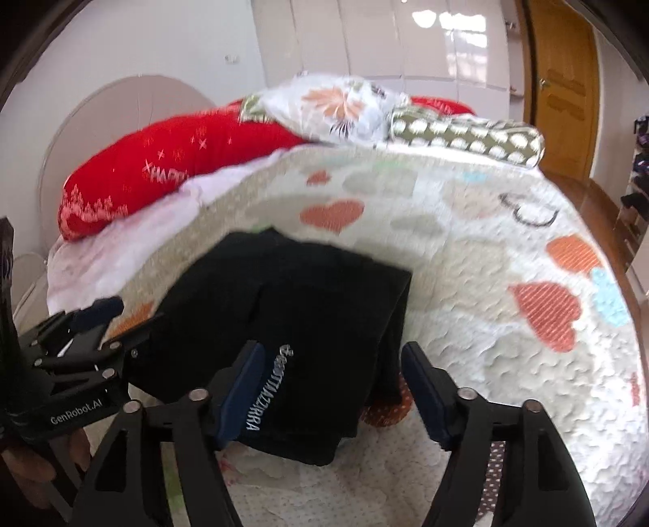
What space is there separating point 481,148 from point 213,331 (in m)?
0.637

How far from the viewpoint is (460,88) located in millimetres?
1279

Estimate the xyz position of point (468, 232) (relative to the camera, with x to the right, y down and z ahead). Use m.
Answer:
(0.170, -0.058, 0.272)

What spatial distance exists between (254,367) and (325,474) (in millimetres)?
97

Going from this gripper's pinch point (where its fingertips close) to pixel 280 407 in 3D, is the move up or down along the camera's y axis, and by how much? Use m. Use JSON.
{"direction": "down", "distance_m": 0.038}

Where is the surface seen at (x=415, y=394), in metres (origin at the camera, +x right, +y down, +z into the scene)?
(0.035, 0.047, 0.091)

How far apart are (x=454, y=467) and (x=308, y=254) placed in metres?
0.181

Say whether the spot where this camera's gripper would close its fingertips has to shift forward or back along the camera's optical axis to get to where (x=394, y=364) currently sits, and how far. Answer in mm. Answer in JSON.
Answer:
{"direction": "forward", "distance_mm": 32}

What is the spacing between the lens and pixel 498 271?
218 mm

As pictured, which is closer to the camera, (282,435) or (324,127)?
(282,435)

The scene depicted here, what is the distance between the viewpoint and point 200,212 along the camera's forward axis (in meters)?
0.430

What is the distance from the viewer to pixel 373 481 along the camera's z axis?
0.118m

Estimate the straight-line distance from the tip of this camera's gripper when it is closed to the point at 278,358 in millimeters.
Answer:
47

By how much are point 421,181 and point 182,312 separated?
39.4 centimetres

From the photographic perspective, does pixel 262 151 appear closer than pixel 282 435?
No

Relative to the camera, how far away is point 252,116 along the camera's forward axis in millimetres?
579

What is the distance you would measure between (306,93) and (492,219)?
0.592 metres

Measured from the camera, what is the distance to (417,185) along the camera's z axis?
0.375 m

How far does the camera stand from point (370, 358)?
145 mm

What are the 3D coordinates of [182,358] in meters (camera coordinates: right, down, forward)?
(-0.108, 0.057, 0.152)

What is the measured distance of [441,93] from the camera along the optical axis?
1.369 metres

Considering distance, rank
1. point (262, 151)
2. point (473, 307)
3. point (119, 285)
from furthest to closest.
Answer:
point (262, 151) → point (119, 285) → point (473, 307)

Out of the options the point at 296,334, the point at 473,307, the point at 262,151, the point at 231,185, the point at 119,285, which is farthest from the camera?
the point at 262,151

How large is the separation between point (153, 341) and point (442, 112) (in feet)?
3.811

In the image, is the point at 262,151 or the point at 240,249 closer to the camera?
the point at 240,249

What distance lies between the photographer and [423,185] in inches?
14.64

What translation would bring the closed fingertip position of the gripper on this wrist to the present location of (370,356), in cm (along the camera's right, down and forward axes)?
(2.3, 1.0, 1.7)
